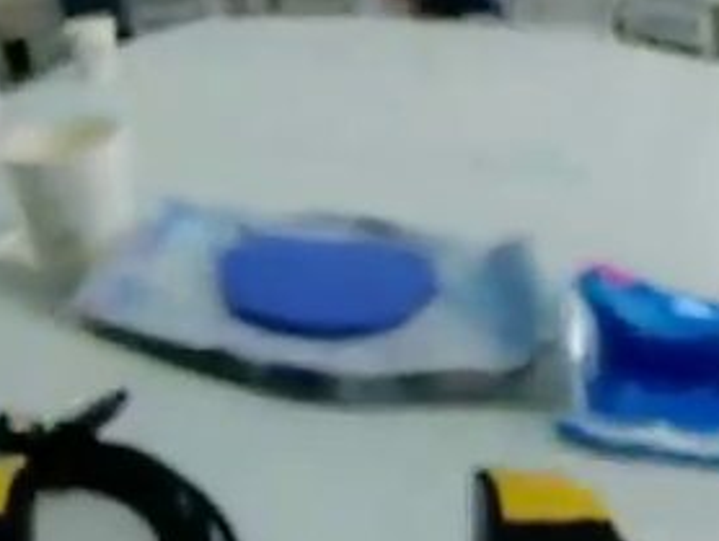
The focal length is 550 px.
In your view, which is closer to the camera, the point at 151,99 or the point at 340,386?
the point at 340,386

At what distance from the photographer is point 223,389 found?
0.710 ft

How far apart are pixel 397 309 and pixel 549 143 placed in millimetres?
269

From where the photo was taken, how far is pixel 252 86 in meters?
0.575

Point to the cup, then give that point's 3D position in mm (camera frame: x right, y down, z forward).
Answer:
(65, 190), at (-138, -37, 232)

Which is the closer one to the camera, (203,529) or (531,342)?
(203,529)

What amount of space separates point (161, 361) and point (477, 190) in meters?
0.235

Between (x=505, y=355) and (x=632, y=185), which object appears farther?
(x=632, y=185)

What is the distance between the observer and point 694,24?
2.433m

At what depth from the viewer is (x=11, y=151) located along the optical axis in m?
0.245

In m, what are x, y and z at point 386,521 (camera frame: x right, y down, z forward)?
(0.012, 0.083, 0.170)

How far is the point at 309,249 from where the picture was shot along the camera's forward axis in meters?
0.280

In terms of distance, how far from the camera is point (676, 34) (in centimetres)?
251.1

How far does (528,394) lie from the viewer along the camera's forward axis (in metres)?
0.217

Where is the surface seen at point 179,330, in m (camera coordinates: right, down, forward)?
(-0.077, 0.027, 0.228)

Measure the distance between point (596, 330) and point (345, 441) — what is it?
110mm

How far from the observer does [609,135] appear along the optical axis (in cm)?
45.6

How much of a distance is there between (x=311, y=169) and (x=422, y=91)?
21.6cm
